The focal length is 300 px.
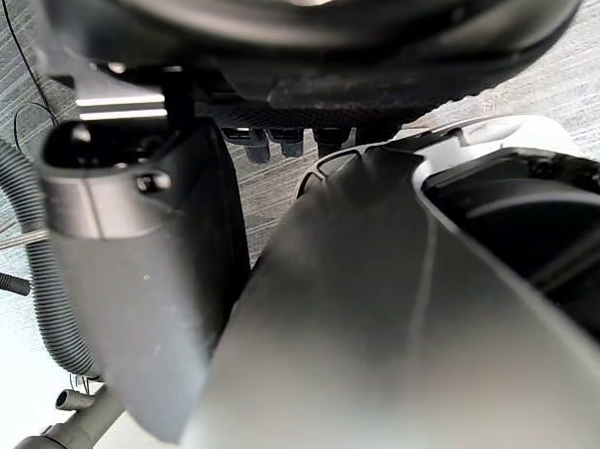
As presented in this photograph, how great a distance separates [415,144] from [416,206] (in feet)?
0.16

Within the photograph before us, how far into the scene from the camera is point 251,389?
2.02 inches

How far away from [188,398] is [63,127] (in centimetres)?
5.7

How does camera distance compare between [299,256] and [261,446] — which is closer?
[261,446]

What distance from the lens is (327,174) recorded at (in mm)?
131

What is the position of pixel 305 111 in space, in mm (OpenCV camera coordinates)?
(1, -27, 72)

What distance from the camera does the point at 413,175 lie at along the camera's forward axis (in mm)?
90

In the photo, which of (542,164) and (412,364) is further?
(542,164)

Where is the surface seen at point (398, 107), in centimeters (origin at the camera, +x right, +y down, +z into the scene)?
(2.1, -2.5, 6.5)

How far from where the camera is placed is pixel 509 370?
42 mm

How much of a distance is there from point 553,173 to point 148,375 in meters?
0.10

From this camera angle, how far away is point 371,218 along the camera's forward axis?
76 mm

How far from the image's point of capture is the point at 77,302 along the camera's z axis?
0.05m

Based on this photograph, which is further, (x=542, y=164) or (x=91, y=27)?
(x=542, y=164)

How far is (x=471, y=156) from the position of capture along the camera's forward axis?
11.5 centimetres

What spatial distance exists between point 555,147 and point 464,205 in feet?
0.36

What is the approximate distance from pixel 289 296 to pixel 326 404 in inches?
0.91

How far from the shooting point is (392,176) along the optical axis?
0.09 metres

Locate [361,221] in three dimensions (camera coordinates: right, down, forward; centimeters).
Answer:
(1.6, -0.1, 7.6)

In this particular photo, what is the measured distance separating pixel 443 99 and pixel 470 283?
0.119 feet

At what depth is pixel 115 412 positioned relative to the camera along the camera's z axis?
1.406ft
